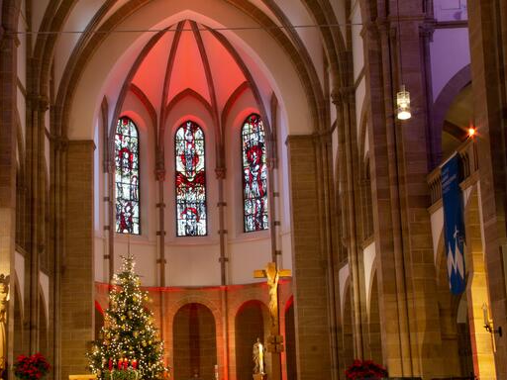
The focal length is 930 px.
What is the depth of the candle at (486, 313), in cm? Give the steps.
Opposite edges: (485, 302), (488, 326)
Actual size ≈ 38.2 cm
Size in the image = √((488 - 485)² + (326 - 302)²) = 24 px
Depth = focal length · actual size / size in the image = 930 · 38.2 / 24 = 1480.2 cm
